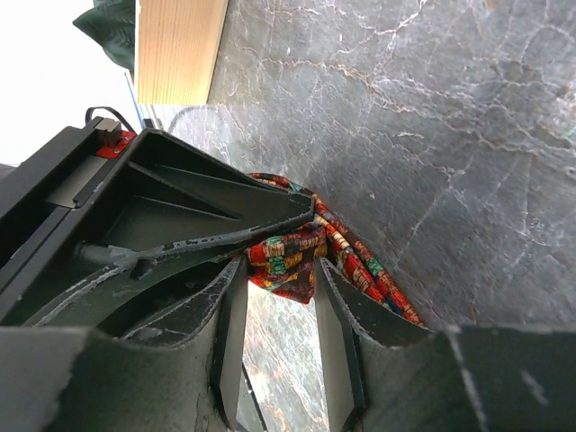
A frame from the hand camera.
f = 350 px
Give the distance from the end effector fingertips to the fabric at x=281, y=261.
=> 0.8 centimetres
